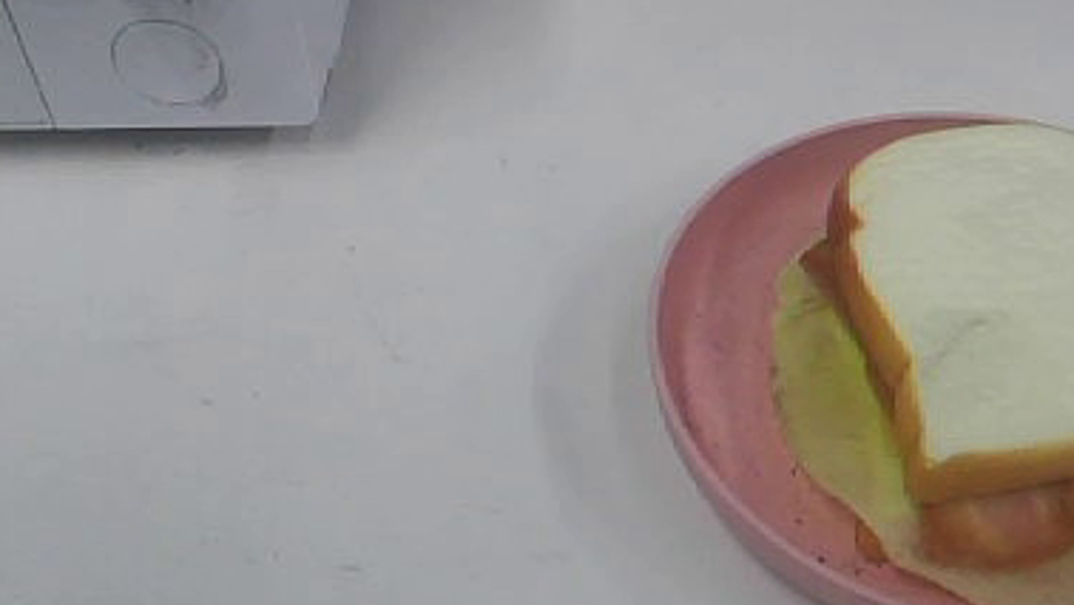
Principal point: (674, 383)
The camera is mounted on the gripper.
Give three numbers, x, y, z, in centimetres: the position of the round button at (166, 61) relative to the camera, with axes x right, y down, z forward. (-17.2, -10.8, 48.4)
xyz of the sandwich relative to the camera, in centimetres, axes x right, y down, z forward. (9.7, -0.1, 39.8)
